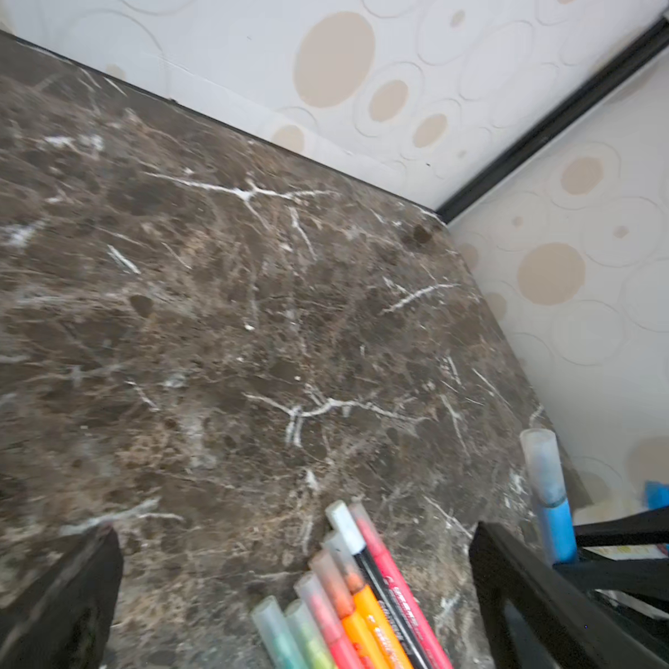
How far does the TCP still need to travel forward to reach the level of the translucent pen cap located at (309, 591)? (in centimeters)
7.6 centimeters
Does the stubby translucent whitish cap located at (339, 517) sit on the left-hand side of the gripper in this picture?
No
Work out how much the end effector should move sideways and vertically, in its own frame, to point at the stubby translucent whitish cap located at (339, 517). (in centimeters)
3.1 centimeters right / 13.8 centimeters down
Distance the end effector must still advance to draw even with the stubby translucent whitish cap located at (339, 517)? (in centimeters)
11.8 centimeters
